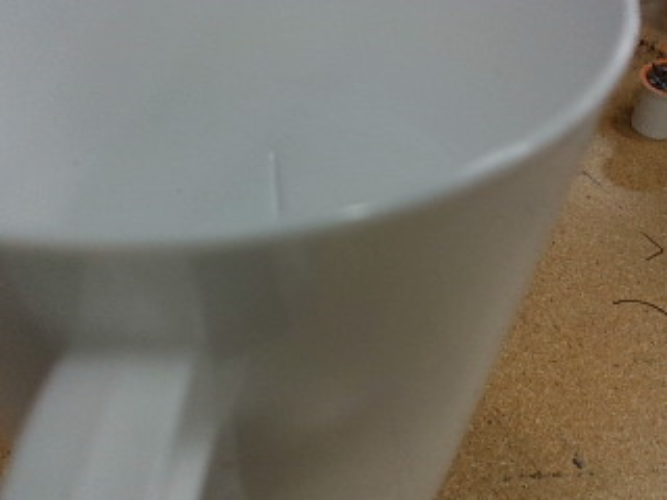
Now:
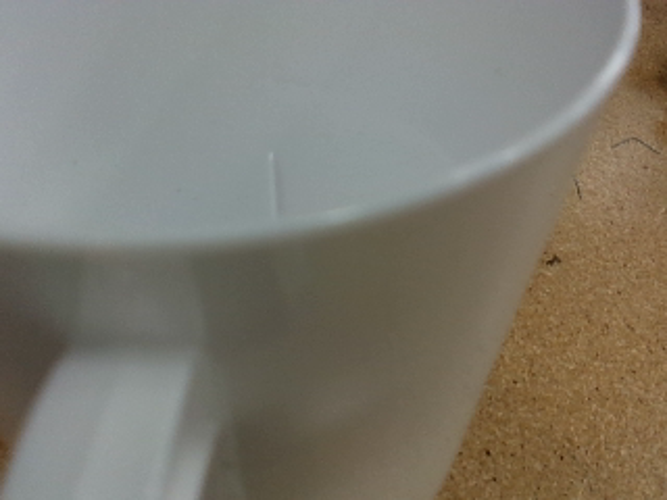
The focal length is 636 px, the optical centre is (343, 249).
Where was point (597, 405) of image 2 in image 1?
[523, 388]
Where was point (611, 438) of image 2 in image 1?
[531, 414]
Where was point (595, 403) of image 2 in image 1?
[521, 387]
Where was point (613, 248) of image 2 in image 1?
[552, 265]
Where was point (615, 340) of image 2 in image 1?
[544, 339]
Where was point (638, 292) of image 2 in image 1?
[567, 301]
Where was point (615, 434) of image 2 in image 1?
[535, 411]
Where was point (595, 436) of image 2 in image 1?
[518, 412]
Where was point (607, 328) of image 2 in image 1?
[539, 329]
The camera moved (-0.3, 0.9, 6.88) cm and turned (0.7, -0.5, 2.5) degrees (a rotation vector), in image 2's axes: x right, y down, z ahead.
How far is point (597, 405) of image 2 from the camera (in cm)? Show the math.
Match in image 1: (523, 388)
Lens distortion: small
With the camera's turn undone = (523, 388) rotated by (-0.7, 0.5, -2.5) degrees = (536, 388)
Parallax in x = 536 - 597 = -61 px
Pixels from centre = 536 - 343 = 193 px
Depth = (focal length * move right - pixels from centre * move ahead) / parallax = (636 * (-0.3) - 193 * 6.88) / (-61) = (-190.8 - 1327.84) / (-61) = -1518.64 / (-61) = 24.9 cm
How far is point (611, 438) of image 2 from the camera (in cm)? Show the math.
Match in image 1: (531, 414)
Lens distortion: small
With the camera's turn undone = (531, 414) rotated by (-0.7, 0.5, -2.5) degrees = (545, 414)
Parallax in x = 545 - 611 = -66 px
Pixels from centre = 545 - 343 = 202 px
Depth = (focal length * move right - pixels from centre * move ahead) / parallax = (636 * (-0.3) - 202 * 6.88) / (-66) = (-190.8 - 1389.76) / (-66) = -1580.56 / (-66) = 23.9 cm
